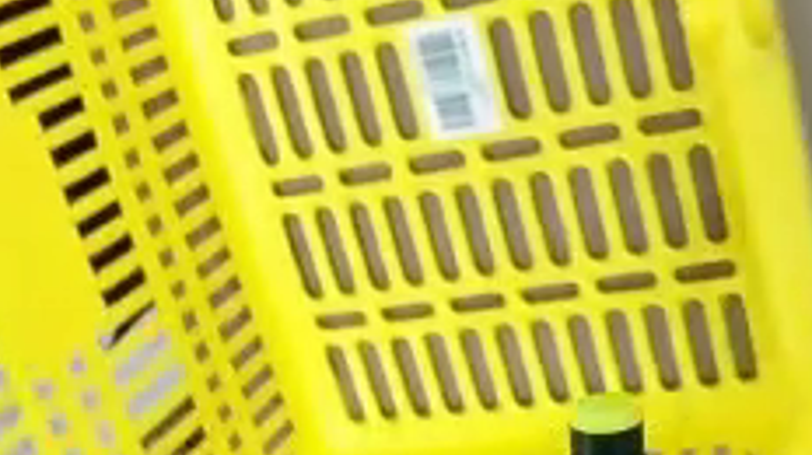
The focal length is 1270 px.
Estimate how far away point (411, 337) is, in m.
0.46
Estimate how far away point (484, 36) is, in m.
0.41
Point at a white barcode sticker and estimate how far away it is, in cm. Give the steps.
Position in the image: (449, 47)
Endpoints: (441, 18), (468, 134)
Size in the image = √((468 − 441)² + (134 − 18)²) = 119 px
Real size ≈ 4.0 cm
Distance from the camera = focal length × real size / size in the image = 1270 × 4.0 / 119 = 42.7 cm
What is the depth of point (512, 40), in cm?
41.1
